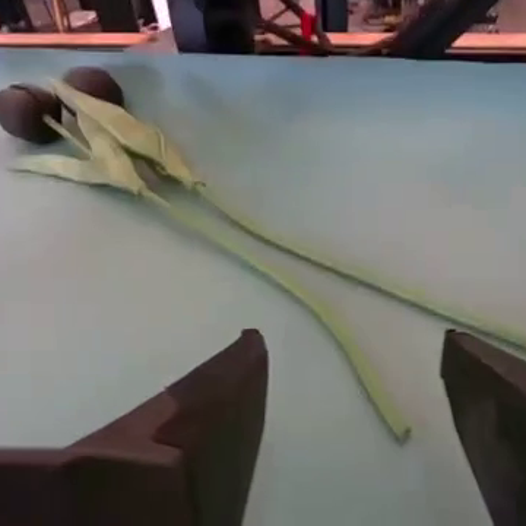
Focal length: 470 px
> If the dark tulip near [88, 79] were moved slightly leftward in the frame, would it get farther from the green flower stem near [387, 409] in the image? Answer in JSON.
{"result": "yes"}
> If the dark tulip-like bud near [21, 104] were shoved to the right across the picture, would it head toward the middle or the edge? Answer in JSON.
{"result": "the middle"}
> If the picture were mirrored top-to-bottom, would the dark tulip-like bud near [21, 104] then sit nearer the top edge than the green flower stem near [387, 409]? Answer in JSON.
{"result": "no"}
> If the dark tulip near [88, 79] were nudged slightly to the left from the camera's view, would the dark tulip near [88, 79] and the green flower stem near [387, 409] end up closer together or further apart? Answer in JSON.
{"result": "further apart"}
> If the camera's far clipping plane were pulled steadily inward, which of the green flower stem near [387, 409] or the dark tulip near [88, 79] would get clipped first? Answer in JSON.
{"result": "the dark tulip"}
> Suppose the left side of the image were blacked out. Would the dark tulip-like bud near [21, 104] be hidden? Answer in JSON.
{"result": "yes"}
